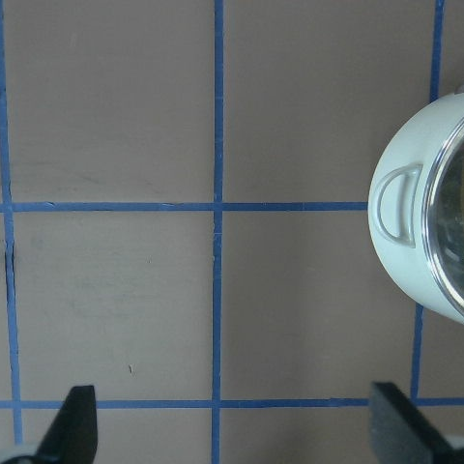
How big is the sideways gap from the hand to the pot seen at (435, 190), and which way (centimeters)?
Estimate: 19.4 centimeters to the right.

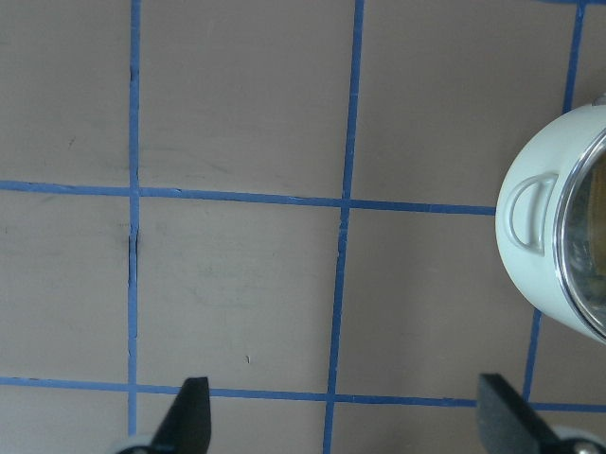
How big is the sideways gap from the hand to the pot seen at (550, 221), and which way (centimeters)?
Estimate: 20.3 centimeters to the right.

